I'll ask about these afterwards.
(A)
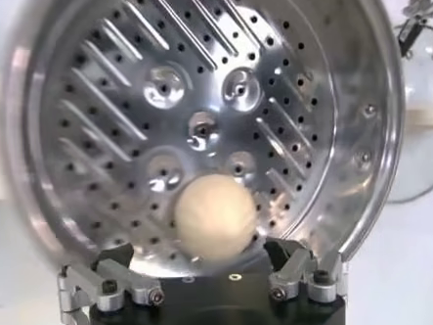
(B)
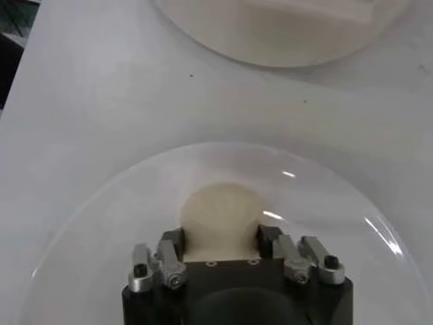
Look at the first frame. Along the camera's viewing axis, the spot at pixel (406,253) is 0.62 m out.
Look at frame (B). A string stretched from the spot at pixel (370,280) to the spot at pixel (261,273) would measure 0.14 m.
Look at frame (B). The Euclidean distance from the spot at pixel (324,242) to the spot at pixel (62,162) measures 0.23 m.
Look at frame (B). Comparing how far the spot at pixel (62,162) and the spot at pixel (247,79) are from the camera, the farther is the spot at pixel (247,79).
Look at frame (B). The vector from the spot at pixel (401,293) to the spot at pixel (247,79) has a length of 0.23 m.
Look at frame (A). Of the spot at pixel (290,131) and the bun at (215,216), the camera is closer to the bun at (215,216).
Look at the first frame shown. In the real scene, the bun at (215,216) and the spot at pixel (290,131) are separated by 0.12 m, point to point.
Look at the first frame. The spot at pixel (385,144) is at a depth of 0.29 m.
